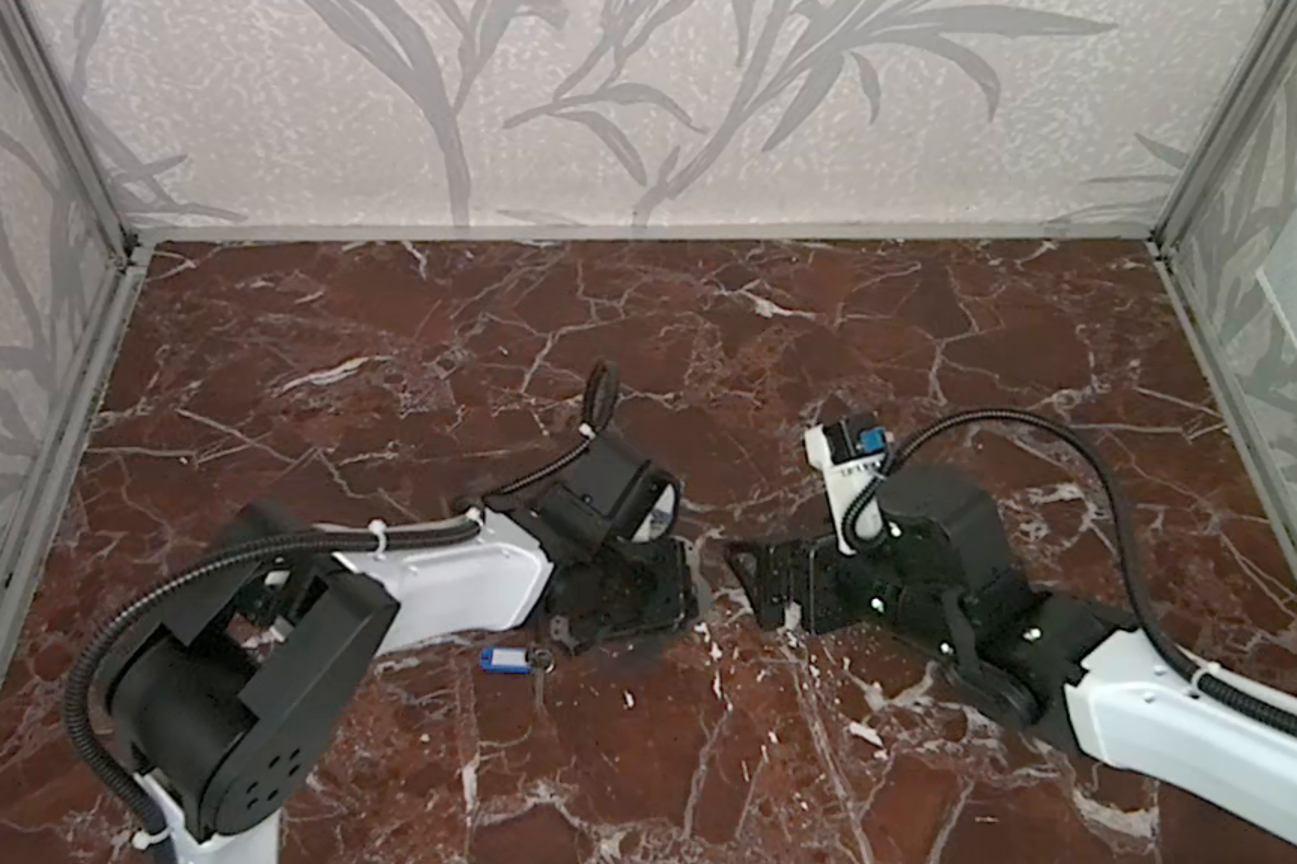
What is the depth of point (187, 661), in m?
0.509
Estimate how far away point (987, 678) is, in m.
0.629
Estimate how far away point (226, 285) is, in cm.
120.1
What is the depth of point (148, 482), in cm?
104.4
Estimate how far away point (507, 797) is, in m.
0.854
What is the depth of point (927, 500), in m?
0.663
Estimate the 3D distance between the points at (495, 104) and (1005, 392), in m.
0.597
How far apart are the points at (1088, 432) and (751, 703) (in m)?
0.446
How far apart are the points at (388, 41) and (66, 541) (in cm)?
55.6
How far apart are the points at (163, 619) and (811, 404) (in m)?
0.718
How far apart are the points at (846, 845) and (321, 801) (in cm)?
40.0
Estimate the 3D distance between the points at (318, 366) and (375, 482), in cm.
16.0
